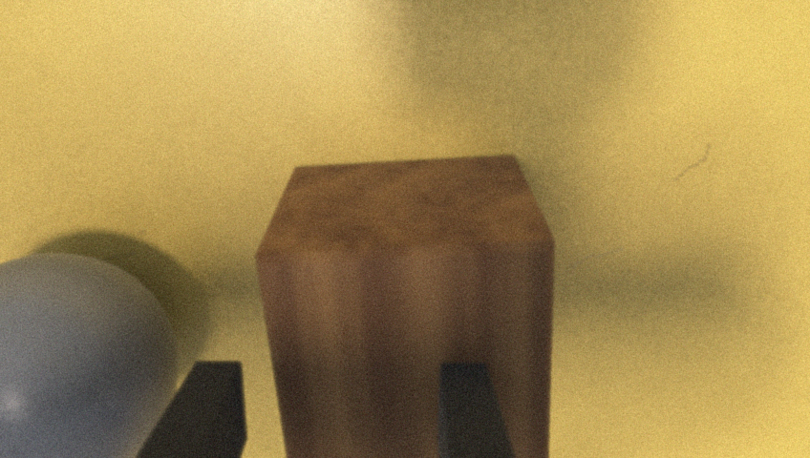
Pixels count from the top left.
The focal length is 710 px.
Move the end effector until it points at the point at (1,304) — how far in each direction, sideways and vertical?
1: right: 2 in and up: 0 in 2: left: 2 in and up: 0 in
2

how far from the point at (639,211) are the gripper tips right now
1: 3 in 2: 5 in
1

The gripper should point straight at the point at (565,15). How far must it move in each in-plane direction?
1: right: 1 in and down: 2 in 2: left: 1 in and up: 2 in 3: right: 1 in and up: 2 in 4: left: 1 in and down: 2 in
3

